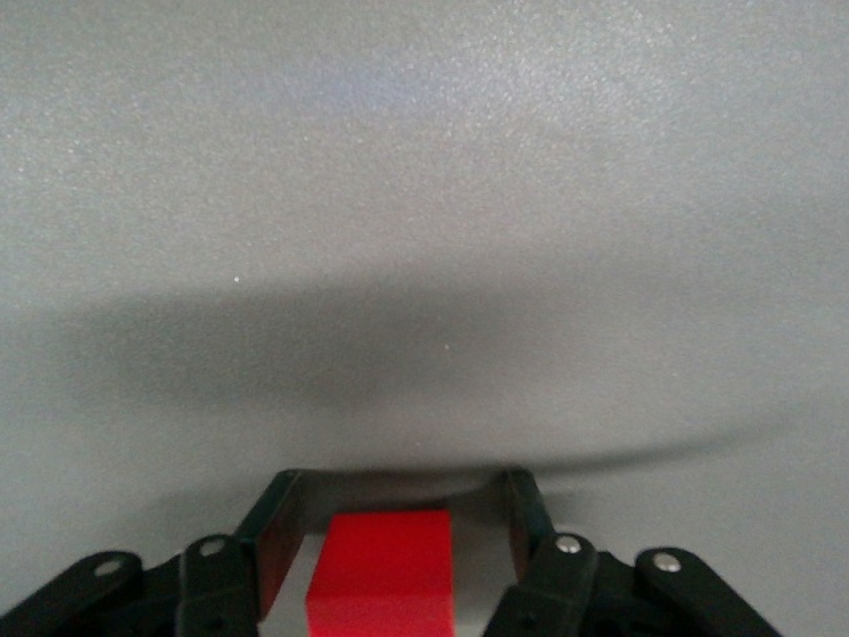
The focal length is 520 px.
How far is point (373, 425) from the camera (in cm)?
14.6
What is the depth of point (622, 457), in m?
0.15
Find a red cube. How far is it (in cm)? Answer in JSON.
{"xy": [381, 577], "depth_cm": 12.3}
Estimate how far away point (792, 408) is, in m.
0.15
